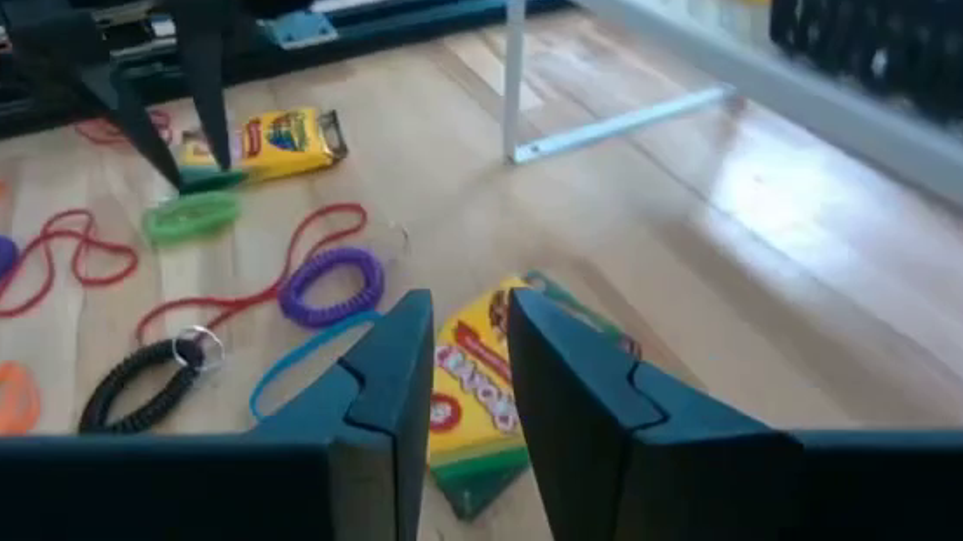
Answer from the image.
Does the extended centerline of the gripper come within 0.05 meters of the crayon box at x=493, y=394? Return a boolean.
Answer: False
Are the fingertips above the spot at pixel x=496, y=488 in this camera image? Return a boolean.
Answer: True
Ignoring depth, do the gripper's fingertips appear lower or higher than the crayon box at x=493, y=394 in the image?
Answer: Higher
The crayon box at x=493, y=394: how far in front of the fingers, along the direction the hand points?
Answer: 0.102 meters
